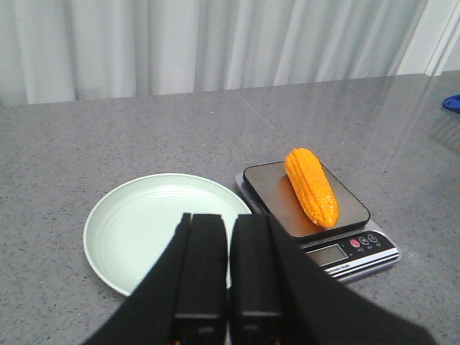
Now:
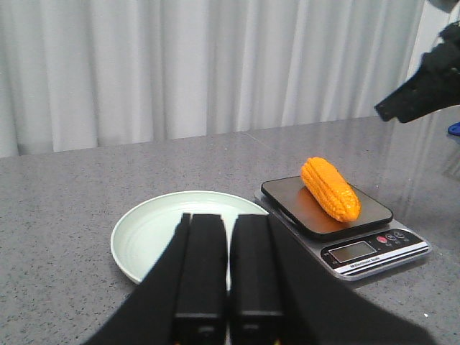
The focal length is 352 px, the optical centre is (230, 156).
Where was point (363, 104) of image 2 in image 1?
[362, 63]
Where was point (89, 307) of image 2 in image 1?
[61, 305]
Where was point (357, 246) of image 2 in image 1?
[330, 250]
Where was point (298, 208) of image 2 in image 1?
[278, 202]
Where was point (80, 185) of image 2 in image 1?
[55, 152]
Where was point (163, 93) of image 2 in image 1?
[148, 44]
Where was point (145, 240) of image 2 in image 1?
[121, 228]
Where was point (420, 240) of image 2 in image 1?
[392, 246]
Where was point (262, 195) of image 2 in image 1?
[243, 182]
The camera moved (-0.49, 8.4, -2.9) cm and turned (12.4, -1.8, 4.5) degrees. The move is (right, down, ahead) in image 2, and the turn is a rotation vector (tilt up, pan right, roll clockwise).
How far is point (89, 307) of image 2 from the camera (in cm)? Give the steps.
In image 1: (61, 305)
Lens distortion: small
Without the rotation = (61, 305) rotated by (-12.4, 1.8, -4.5) degrees = (70, 417)
Parallax in y = 417 - 307 = 110 px
Pixels from centre = 417 - 156 = 261 px
Depth = (focal length * move down - pixels from centre * move ahead) / parallax = (352 * 8.4 - 261 * (-2.9)) / 110 = (2956.8 - (-756.9)) / 110 = 3713.7 / 110 = 33.8 cm
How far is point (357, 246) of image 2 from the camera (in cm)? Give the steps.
In image 1: (330, 250)
Lens distortion: small
Without the rotation = (330, 250) rotated by (-12.4, 1.8, -4.5) degrees = (362, 330)
Parallax in y = 330 - 246 = 84 px
Pixels from centre = 330 - 156 = 174 px
Depth = (focal length * move down - pixels from centre * move ahead) / parallax = (352 * 8.4 - 174 * (-2.9)) / 84 = (2956.8 - (-504.6)) / 84 = 3461.4 / 84 = 41.2 cm
